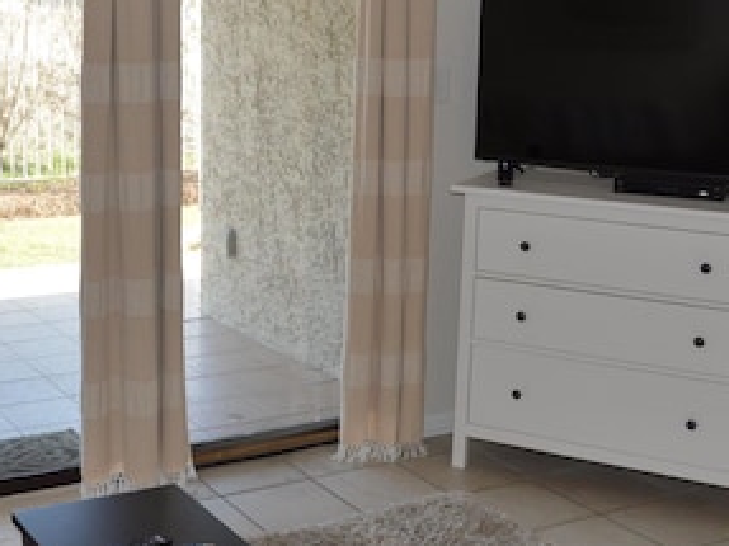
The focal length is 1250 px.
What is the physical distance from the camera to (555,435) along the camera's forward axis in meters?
4.18

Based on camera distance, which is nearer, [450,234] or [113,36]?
[113,36]

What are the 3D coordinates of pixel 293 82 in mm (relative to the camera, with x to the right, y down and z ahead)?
(-283, -757, 4938)

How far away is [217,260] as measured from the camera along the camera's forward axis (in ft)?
17.4

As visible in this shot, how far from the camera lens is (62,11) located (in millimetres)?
3862

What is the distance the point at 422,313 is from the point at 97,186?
127 cm

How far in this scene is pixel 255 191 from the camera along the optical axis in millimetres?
5134

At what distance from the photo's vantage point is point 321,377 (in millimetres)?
4924

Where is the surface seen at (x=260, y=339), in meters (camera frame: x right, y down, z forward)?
(-0.43, 0.27, 5.16)

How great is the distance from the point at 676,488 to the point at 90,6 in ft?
8.01

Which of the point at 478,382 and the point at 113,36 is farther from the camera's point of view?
the point at 478,382

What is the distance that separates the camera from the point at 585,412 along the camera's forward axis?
413 cm

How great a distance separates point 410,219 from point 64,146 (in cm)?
118

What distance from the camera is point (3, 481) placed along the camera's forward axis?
387 cm

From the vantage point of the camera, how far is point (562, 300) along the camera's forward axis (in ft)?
13.4

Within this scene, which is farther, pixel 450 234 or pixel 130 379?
pixel 450 234

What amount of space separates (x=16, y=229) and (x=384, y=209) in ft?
4.04

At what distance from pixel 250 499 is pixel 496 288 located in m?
1.05

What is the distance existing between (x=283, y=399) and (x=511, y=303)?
3.47 feet

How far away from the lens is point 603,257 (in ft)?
13.1

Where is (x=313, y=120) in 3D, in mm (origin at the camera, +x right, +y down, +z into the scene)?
(-200, -596, 4871)
